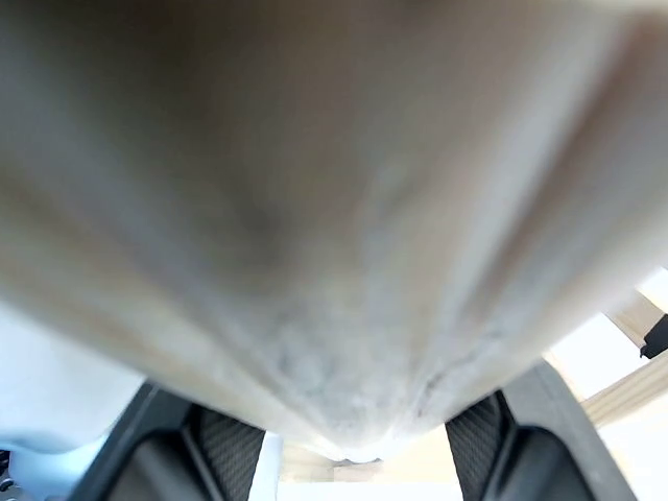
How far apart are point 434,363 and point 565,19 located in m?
0.064

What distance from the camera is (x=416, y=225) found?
0.064 meters

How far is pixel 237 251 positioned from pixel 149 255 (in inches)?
1.00

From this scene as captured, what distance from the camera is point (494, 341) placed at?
6.2 centimetres

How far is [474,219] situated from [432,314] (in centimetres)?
2.1

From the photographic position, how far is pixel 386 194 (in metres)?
0.062

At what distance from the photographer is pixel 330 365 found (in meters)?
0.064

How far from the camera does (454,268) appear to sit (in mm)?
62

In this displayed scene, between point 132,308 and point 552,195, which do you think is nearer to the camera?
point 552,195

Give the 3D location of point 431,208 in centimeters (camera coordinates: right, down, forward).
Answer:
(1.7, -1.2, 6.5)

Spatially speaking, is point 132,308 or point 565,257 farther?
point 132,308

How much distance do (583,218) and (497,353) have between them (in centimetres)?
2.9

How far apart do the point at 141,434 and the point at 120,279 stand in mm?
35

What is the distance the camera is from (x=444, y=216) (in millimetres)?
66

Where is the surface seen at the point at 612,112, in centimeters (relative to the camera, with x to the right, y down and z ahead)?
(4.4, -2.5, 5.2)

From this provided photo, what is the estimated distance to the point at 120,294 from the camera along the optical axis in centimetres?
7.5

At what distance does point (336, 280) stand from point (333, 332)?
10mm

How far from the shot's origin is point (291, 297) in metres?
0.062

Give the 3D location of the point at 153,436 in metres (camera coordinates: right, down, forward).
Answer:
(-0.039, 0.035, 0.064)

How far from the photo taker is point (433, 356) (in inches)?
2.45
